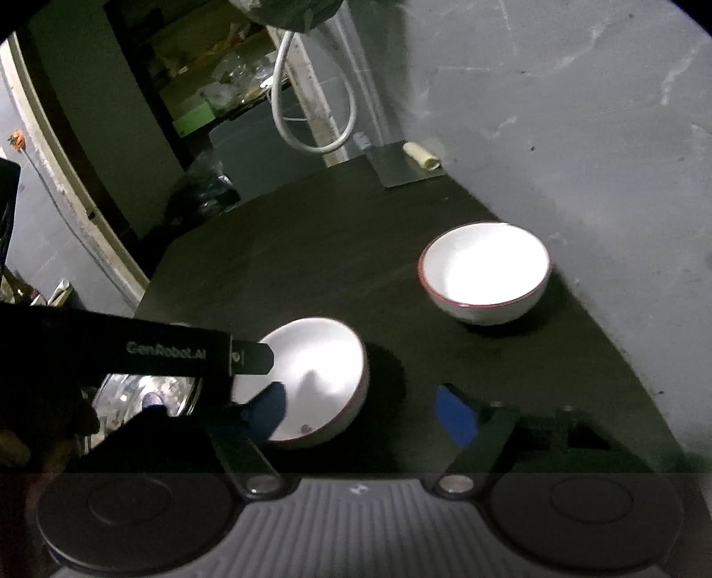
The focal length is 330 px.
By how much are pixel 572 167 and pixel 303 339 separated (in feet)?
0.622

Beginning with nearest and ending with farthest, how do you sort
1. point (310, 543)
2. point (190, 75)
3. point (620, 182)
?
point (310, 543)
point (620, 182)
point (190, 75)

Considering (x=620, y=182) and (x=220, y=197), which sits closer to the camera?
(x=620, y=182)

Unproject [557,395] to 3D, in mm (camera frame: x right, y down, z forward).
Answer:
(109, 50, 152)

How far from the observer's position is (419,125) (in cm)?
39.7

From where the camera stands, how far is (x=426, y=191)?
0.360 metres

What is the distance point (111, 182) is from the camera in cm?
117.6

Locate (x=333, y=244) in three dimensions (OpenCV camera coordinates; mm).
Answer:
(-27, -63, 337)

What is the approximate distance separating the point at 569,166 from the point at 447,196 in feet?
0.627

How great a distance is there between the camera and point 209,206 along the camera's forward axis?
4.967 ft

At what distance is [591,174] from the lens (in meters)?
0.135

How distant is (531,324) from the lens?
191 mm

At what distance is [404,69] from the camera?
1.116 ft

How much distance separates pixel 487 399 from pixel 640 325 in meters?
0.101

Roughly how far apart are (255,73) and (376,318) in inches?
78.68

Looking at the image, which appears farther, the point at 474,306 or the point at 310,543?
the point at 474,306

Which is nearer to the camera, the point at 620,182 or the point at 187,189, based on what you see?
the point at 620,182

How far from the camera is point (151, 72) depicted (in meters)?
1.313

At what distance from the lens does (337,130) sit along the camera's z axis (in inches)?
27.88

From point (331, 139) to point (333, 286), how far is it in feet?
1.948

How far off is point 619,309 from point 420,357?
0.131m

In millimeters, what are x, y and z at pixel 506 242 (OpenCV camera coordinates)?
(100, -43, 205)

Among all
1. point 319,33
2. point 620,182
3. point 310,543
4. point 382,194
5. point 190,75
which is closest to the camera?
point 310,543
